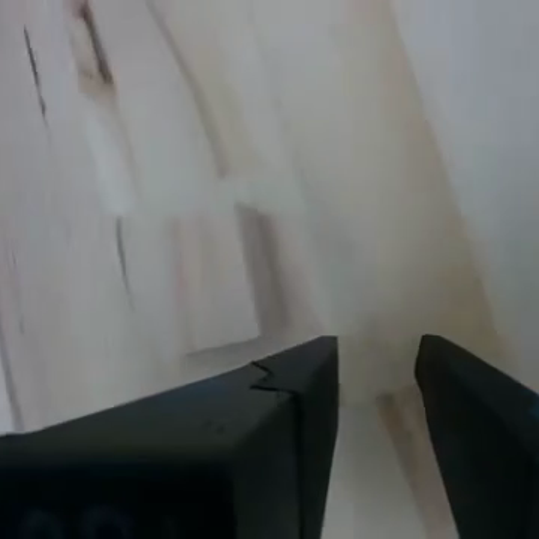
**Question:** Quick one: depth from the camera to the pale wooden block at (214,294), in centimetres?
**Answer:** ~12.3 cm

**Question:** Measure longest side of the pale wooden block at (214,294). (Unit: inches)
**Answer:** ~1.3 in

